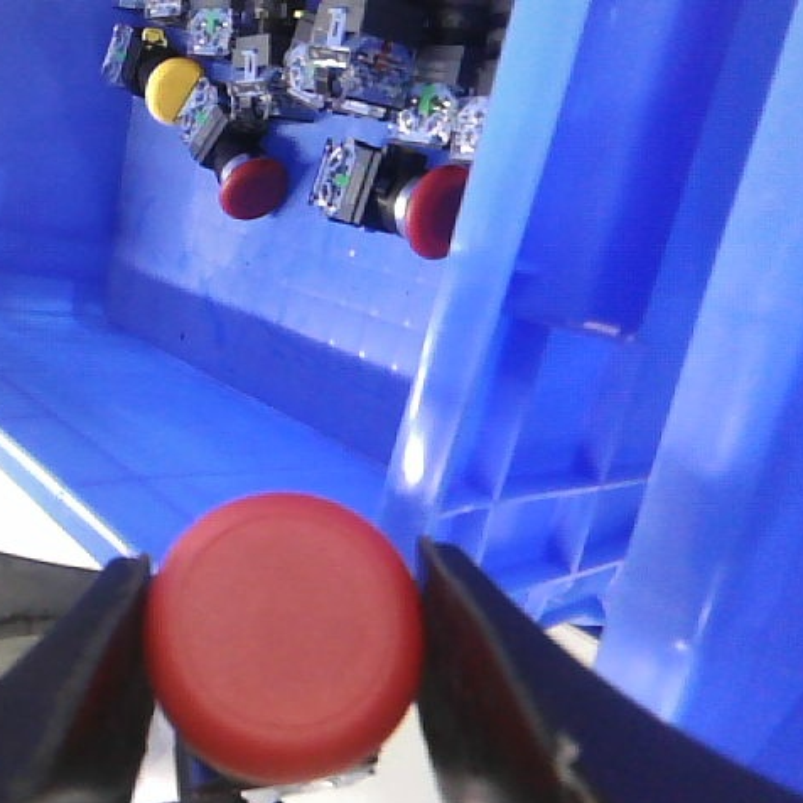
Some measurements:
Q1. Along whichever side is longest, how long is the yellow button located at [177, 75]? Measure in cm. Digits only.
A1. 3.6

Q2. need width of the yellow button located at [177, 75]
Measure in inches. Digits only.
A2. 0.9

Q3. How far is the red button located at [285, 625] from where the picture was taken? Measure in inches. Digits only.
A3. 4.0

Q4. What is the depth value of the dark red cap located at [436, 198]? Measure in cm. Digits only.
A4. 34.2

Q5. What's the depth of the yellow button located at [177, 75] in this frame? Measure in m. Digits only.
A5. 0.467

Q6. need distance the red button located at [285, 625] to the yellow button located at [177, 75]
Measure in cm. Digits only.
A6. 42.3

